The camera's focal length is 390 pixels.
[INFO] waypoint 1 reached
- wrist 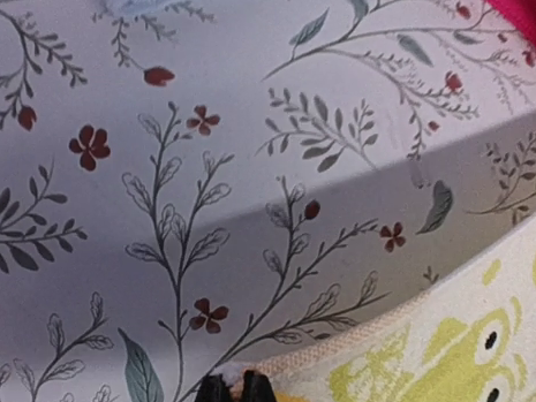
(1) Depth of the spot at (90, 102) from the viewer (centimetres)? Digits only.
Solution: 14.1
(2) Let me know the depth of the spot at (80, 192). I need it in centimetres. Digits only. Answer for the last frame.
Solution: 13.7
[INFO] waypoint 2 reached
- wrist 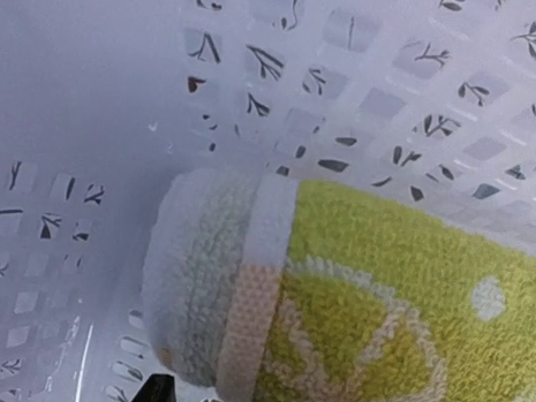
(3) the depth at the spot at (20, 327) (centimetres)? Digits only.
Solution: 8.7
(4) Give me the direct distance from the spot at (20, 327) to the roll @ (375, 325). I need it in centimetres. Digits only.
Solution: 8.8
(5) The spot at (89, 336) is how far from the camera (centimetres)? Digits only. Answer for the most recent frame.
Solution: 11.5
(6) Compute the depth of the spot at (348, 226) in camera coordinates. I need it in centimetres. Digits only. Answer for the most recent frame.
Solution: 6.7
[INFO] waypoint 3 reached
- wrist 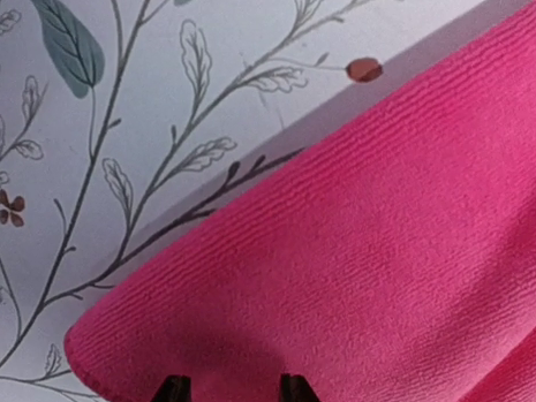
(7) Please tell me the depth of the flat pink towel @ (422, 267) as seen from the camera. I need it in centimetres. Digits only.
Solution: 8.8
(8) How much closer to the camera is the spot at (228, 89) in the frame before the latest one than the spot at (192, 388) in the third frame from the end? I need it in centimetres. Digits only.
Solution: 6.7
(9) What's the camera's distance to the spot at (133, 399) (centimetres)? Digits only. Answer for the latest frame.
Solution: 9.7
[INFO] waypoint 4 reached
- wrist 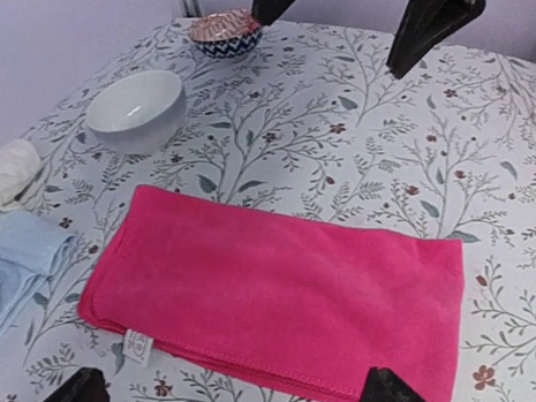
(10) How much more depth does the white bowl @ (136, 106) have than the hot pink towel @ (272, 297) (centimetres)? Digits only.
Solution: 15.7
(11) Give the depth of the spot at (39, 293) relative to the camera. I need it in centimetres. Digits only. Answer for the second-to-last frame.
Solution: 10.4
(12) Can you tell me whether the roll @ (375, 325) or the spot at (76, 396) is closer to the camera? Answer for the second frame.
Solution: roll @ (375, 325)
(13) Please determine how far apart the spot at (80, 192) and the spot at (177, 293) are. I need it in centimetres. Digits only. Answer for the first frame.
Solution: 5.3
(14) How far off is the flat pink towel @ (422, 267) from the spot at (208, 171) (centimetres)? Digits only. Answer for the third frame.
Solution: 5.5
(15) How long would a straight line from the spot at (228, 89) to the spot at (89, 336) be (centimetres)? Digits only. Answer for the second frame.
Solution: 9.4
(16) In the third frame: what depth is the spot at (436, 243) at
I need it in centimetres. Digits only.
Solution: 8.6
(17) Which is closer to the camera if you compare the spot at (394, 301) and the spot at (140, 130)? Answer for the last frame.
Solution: spot at (394, 301)
